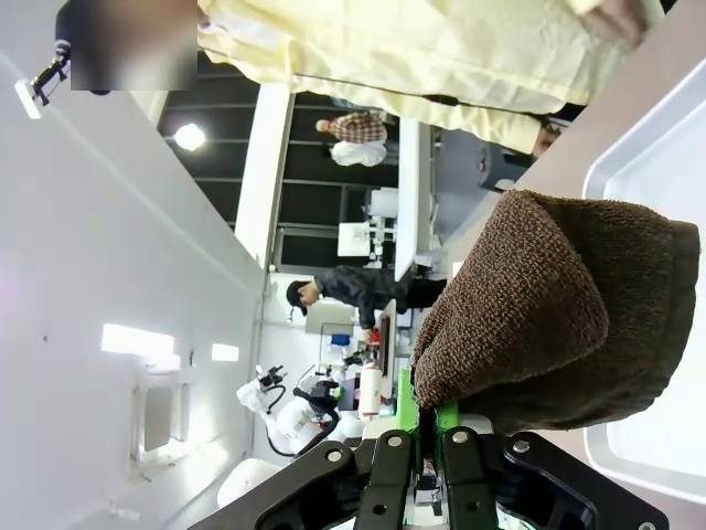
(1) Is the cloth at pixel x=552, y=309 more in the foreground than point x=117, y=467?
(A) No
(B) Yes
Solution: (B) Yes
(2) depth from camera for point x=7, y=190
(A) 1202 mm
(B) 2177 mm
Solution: (A) 1202 mm
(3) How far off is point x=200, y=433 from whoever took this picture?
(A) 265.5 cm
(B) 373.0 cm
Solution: (B) 373.0 cm
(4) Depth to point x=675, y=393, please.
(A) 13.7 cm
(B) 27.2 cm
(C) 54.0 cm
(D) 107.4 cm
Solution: (B) 27.2 cm
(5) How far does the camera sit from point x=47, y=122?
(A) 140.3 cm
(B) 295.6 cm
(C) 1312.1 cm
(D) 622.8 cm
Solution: (A) 140.3 cm
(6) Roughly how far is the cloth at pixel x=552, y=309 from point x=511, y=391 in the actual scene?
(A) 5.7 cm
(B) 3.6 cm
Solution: (B) 3.6 cm
